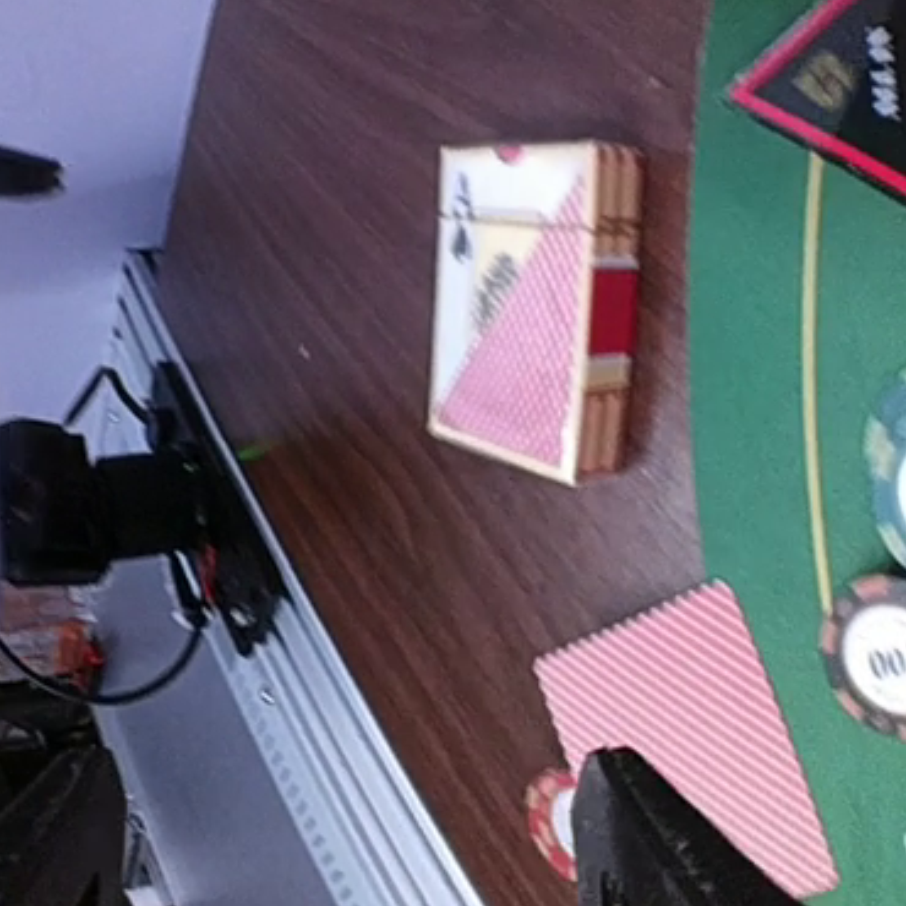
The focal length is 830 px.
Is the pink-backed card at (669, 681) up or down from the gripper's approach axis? The gripper should go down.
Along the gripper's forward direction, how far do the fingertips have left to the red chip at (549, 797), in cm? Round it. Around 9cm to go.
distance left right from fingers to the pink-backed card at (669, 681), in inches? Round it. It's 3in to the right.
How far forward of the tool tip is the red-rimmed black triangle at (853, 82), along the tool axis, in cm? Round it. 9cm forward.
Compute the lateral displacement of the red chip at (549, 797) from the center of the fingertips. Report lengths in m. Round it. 0.06m to the right.
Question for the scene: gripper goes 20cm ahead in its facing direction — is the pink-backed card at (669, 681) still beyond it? Nope
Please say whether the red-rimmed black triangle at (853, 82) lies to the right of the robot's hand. Yep
